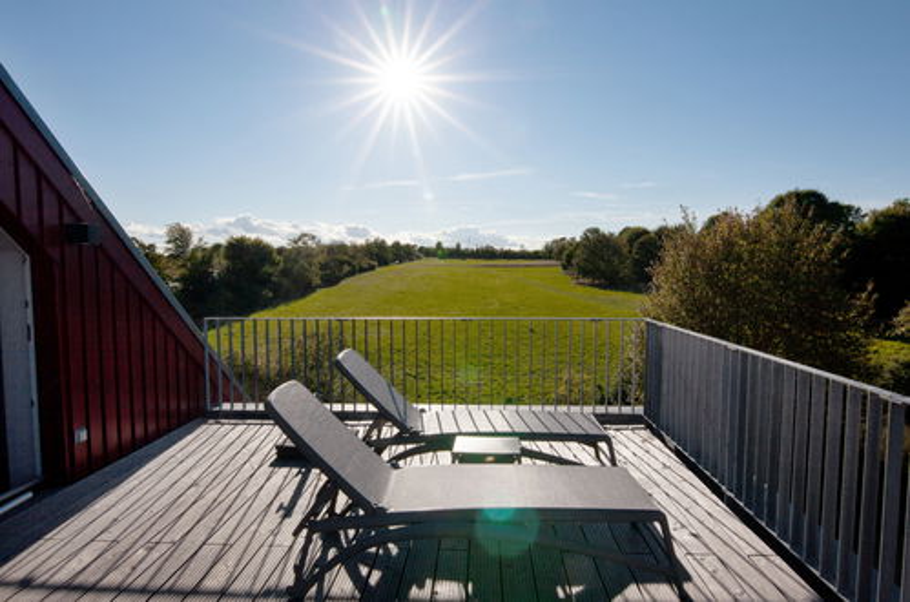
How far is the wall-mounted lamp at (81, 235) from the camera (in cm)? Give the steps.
Edges: (63, 233), (100, 234)
Real span ≈ 28.7 cm
Span in the image = √((100 − 63)² + (234 − 233)²) = 37 px
Focal length ≈ 520 px
Depth = focal length × real span ÷ span in the image = 520 × 28.7 ÷ 37 = 403.4 cm
